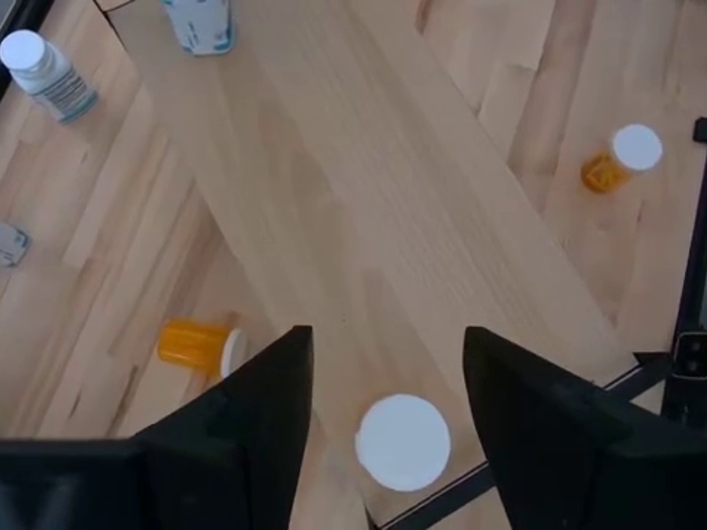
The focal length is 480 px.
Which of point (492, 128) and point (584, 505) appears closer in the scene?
point (584, 505)

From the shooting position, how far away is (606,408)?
2.68 inches

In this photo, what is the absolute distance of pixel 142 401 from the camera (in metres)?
0.43

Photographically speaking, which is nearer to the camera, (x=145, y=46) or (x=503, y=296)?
(x=503, y=296)

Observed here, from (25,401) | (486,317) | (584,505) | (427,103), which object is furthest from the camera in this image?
(25,401)

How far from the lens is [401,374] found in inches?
11.92

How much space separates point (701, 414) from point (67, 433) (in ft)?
1.86

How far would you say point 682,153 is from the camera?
0.50 m

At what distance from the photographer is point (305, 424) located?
0.10 metres

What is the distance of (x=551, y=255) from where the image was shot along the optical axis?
323 mm

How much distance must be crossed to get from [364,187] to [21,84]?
1.121 ft

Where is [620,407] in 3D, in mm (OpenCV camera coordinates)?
(39, 21, 69)

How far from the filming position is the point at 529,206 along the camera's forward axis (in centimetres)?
32.9

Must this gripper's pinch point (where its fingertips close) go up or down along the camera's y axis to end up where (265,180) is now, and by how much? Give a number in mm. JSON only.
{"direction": "up", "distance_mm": 78}

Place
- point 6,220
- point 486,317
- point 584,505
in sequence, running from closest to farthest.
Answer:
point 584,505 → point 486,317 → point 6,220

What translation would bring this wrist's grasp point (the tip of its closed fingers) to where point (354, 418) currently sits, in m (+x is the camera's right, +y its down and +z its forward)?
(-0.009, 0.076, 0.186)

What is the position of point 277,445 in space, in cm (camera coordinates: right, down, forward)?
(-1.2, 2.8, 7.3)

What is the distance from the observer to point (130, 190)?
47.4 cm

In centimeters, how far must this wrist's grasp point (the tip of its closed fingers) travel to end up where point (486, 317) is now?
21.8

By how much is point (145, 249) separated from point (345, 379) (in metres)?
0.27

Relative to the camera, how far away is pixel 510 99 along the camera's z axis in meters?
0.51

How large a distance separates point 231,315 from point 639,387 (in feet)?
1.09

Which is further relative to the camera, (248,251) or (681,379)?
(681,379)

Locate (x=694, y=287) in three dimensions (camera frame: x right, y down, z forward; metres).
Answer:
(0.341, 0.023, 0.473)

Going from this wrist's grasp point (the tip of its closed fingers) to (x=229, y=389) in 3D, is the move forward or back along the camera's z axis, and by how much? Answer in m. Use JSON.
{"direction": "back", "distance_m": 0.037}

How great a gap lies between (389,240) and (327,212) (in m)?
0.05

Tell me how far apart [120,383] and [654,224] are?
547mm
